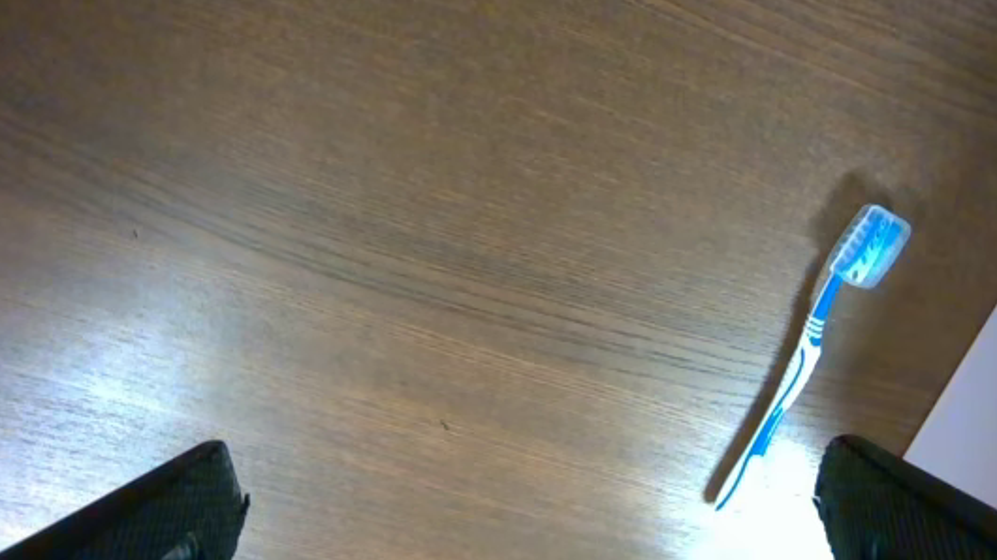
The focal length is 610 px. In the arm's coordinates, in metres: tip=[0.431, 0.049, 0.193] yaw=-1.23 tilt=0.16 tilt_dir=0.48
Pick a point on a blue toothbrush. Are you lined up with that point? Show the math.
Blue toothbrush: at (875, 237)
Going straight down, the gripper lands at: (544, 201)
Gap right in the picture ≈ 0.151 m
Gap up in the picture ≈ -0.011 m
Picture right, in the arm's axes = (cos(yaw), sin(yaw)) = (cos(-1.23), sin(-1.23)) = (0.334, -0.942)
Picture up, in the arm's axes = (-sin(yaw), cos(yaw)) = (0.942, 0.334)
Move = gap right × picture right + gap up × picture up = 0.151 × (0.334, -0.942) + (-0.011) × (0.942, 0.334) = (0.040, -0.146) m
Goal = tip + move = (0.431, 0.049) + (0.040, -0.146) = (0.471, -0.097) m
Distance to move = √(0.040² + (-0.146)²) = 0.151 m
Lined up (within 0.02 m)? 0.151 ≥ 0.02, so no
